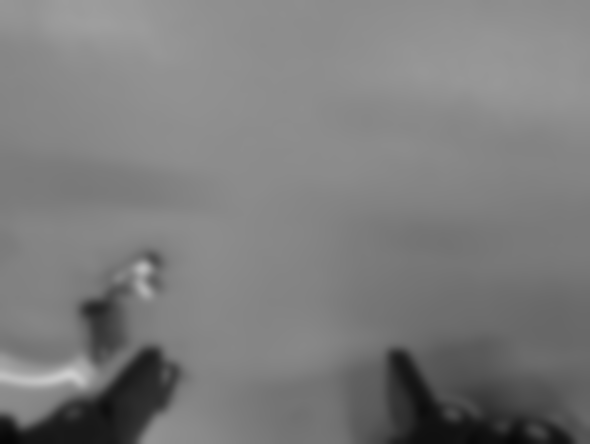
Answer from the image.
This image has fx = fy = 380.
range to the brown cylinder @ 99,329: 39 centimetres
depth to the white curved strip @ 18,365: 43 centimetres
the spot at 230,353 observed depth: 44 centimetres
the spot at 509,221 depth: 39 centimetres
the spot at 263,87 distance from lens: 33 centimetres
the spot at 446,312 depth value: 43 centimetres
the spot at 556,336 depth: 44 centimetres
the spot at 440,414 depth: 11 centimetres
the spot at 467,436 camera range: 10 centimetres
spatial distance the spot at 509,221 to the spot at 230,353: 33 centimetres
